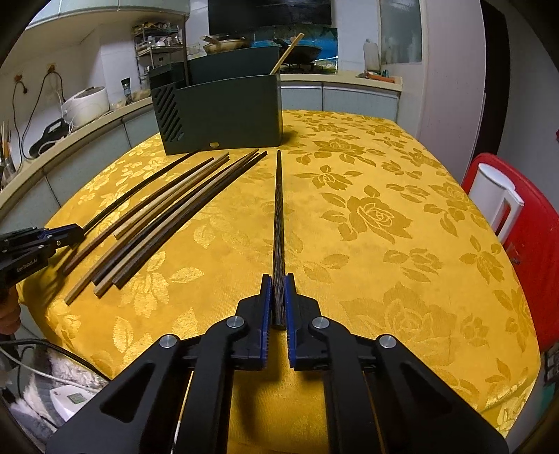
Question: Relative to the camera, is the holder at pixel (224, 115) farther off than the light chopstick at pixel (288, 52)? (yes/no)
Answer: Yes.

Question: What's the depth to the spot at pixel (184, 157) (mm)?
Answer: The distance between the lens and the spot at pixel (184, 157) is 314 millimeters.

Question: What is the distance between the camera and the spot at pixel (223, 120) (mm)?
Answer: Relative to the camera, the spot at pixel (223, 120) sits at a depth of 292 millimeters.

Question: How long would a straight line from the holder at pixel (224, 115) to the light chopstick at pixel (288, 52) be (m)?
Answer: The segment joining the holder at pixel (224, 115) and the light chopstick at pixel (288, 52) has a length of 0.135 meters.

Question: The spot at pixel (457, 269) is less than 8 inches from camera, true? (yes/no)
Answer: Yes.

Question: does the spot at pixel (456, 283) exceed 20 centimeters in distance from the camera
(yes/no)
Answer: No.

